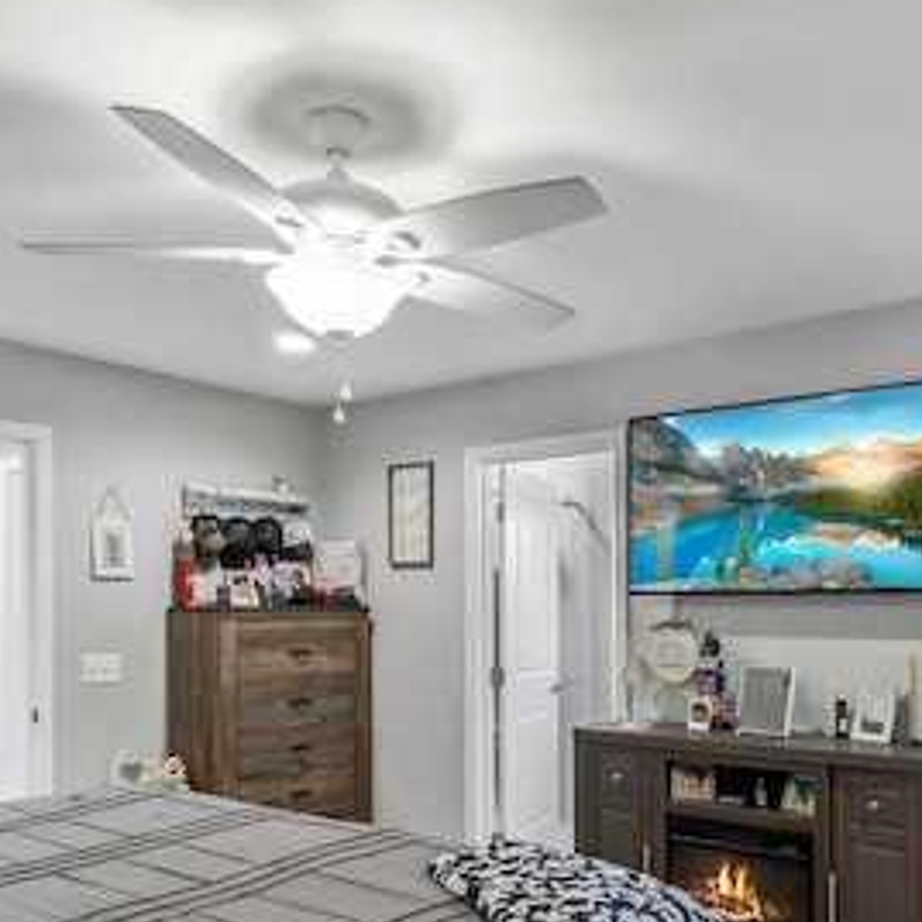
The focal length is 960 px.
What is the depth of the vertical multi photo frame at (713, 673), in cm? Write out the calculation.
Edge pixels: (710, 629), (710, 726)
Physical span ≈ 37.8 cm
Span in the image = 726 - 629 = 97 px
Distance = focal length · physical span / span in the image = 960 · 37.8 / 97 = 374.1 cm
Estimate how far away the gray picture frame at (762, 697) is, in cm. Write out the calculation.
Edge pixels: (766, 666), (766, 736)
Physical span ≈ 26.2 cm
Span in the image = 736 - 666 = 70 px
Distance = focal length · physical span / span in the image = 960 · 26.2 / 70 = 359.3 cm
